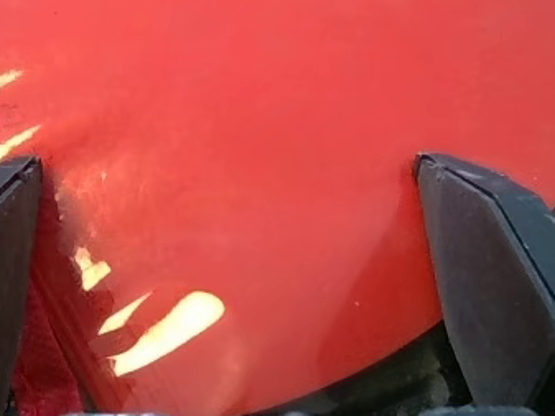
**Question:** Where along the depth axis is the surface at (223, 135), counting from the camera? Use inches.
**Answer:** 5.0 in.

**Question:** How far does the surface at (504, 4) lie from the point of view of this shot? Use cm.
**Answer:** 14.3 cm.

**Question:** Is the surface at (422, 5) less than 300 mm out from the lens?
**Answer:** Yes.

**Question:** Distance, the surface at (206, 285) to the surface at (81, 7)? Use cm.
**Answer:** 6.3 cm.

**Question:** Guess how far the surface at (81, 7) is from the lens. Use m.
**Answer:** 0.129 m.

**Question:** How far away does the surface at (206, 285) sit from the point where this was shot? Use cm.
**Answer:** 12.1 cm.

